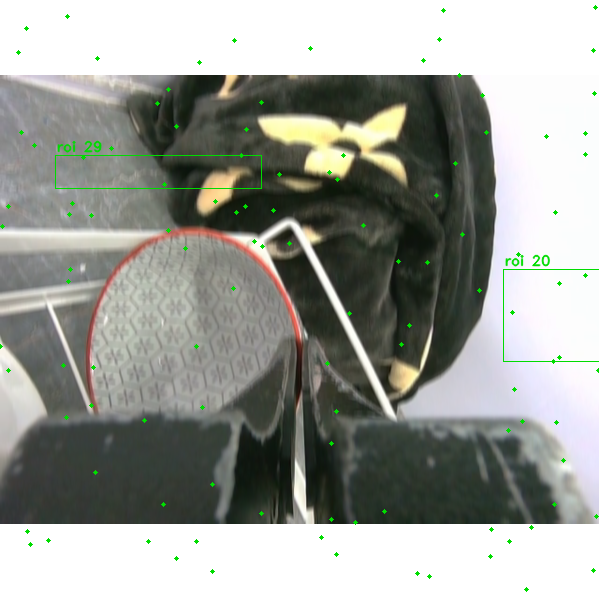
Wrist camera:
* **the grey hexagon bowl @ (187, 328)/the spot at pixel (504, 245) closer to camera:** The grey hexagon bowl @ (187, 328)
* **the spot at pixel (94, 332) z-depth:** 17 cm
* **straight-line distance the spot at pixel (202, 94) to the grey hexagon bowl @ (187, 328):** 30 cm
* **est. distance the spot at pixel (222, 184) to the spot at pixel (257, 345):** 18 cm
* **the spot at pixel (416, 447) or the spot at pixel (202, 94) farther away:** The spot at pixel (202, 94)
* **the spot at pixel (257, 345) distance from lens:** 19 cm
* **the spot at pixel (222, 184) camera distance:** 31 cm
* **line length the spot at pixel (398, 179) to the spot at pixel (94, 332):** 24 cm
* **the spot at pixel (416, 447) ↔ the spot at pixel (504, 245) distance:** 53 cm
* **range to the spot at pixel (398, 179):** 30 cm
